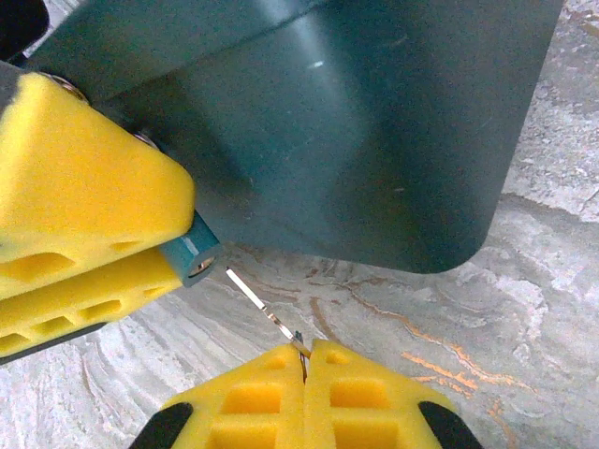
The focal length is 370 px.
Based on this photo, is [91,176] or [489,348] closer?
[91,176]

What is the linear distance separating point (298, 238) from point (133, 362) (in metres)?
0.123

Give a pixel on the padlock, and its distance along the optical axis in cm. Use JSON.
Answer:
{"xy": [193, 252], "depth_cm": 8.5}

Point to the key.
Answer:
[262, 306]

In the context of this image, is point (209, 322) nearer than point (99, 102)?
No

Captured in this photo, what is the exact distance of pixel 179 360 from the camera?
0.159 m

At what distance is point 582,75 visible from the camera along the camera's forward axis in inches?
5.12

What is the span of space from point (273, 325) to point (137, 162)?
0.089 m

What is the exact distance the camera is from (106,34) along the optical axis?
0.067m

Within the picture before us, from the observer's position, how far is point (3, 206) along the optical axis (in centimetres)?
5.7

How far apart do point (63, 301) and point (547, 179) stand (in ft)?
0.474

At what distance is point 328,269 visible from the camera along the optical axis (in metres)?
0.144

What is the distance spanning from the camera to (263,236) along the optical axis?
0.109m

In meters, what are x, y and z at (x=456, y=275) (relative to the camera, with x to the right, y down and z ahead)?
(0.051, 0.017, 0.119)

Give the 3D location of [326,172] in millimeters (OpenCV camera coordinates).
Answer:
(5, -10, 71)

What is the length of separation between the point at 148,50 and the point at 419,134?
0.167 ft

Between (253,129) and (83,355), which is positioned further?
(83,355)

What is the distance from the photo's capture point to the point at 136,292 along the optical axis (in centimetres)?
9.4

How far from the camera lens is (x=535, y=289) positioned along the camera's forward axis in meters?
0.106
